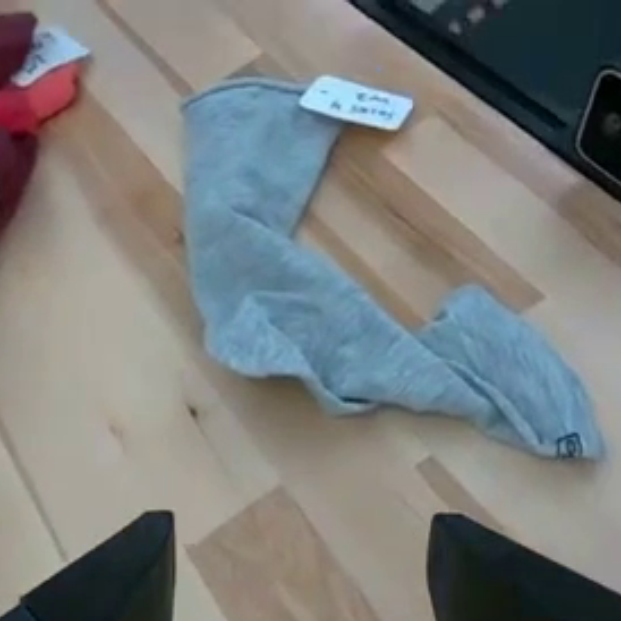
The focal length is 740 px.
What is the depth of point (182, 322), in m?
0.33
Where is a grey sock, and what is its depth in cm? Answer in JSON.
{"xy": [345, 318], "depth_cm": 29.5}
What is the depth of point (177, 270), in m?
0.35
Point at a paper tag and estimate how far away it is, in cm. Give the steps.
Position in the image: (356, 103)
Opposite edges: (305, 89), (407, 118)
Span in pixels = sqrt((407 - 305)**2 + (118 - 89)**2) = 106 px
Actual span ~ 5.2 cm
Depth = focal length * actual span / span in pixels = 740 * 5.2 / 106 = 36.3 cm
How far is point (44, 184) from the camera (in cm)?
39.2
